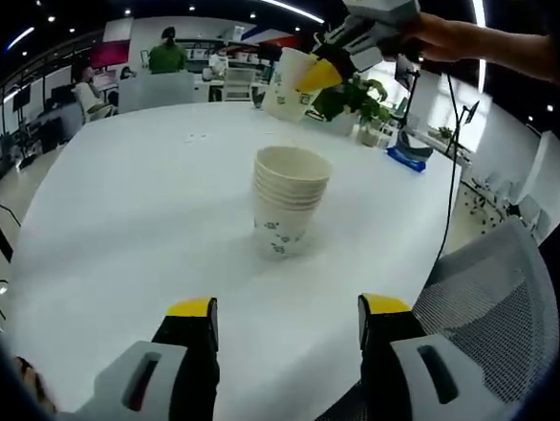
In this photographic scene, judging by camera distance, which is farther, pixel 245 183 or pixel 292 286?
pixel 245 183

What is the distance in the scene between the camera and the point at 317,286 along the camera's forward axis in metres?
0.22

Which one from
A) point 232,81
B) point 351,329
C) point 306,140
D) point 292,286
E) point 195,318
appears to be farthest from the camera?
point 232,81

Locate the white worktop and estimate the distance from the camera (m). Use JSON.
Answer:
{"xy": [118, 214], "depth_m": 0.237}

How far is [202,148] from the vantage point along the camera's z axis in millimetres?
456

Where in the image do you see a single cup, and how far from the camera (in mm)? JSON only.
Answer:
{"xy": [289, 84], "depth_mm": 191}

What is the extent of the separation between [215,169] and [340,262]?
0.940ft

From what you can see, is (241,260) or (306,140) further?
(306,140)

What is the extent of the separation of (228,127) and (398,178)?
56.9 cm

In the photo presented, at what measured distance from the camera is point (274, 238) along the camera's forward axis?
220mm

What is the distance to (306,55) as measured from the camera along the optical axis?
166mm

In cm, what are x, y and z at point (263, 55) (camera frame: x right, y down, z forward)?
(-37.1, -317.3, 323.9)

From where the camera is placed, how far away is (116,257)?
0.603 ft

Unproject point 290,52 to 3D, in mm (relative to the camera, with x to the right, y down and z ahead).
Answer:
(10, -173, 171)

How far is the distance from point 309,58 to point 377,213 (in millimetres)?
299

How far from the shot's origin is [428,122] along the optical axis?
148.29 inches

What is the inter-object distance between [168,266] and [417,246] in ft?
1.26

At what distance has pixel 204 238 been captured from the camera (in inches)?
9.56

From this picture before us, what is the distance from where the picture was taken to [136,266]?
7.30 inches
